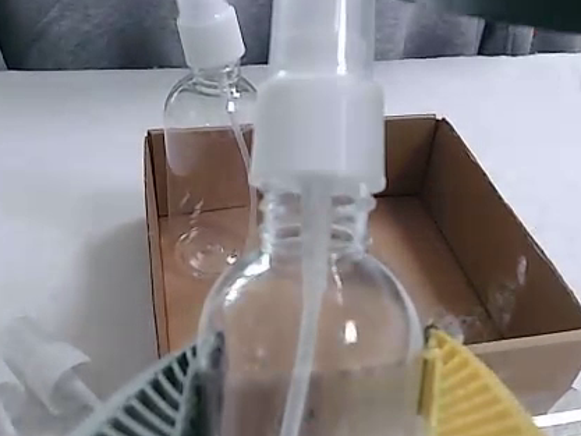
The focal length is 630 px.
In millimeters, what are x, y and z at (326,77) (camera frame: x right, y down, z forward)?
(6, -24, 106)

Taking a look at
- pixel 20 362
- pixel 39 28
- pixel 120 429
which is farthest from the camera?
pixel 39 28

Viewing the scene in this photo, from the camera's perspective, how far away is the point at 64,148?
46.4cm

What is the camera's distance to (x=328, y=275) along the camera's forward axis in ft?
0.365

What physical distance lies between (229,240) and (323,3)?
26.2 centimetres

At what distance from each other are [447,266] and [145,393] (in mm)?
295

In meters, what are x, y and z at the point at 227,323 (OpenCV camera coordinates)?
(-0.012, 0.020, 0.116)

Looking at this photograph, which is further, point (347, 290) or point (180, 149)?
point (180, 149)

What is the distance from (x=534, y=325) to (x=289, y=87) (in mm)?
254

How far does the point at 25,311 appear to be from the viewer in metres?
0.340

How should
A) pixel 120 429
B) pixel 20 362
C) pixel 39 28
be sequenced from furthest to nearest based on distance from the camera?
pixel 39 28 → pixel 20 362 → pixel 120 429

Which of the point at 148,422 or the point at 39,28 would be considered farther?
the point at 39,28

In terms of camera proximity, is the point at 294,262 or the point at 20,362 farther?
the point at 20,362

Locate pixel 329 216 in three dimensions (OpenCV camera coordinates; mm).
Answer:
(7, 0, 109)

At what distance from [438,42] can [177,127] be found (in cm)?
35.2

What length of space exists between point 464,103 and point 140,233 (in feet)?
0.960

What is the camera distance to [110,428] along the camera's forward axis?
9.9 centimetres

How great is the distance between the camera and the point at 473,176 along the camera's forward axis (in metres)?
0.358

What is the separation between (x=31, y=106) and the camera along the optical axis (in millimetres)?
511

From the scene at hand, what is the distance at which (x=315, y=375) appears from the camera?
109mm

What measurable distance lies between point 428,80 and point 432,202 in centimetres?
18.4

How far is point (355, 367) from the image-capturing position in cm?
11.0

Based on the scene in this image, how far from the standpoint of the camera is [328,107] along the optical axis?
10.4cm
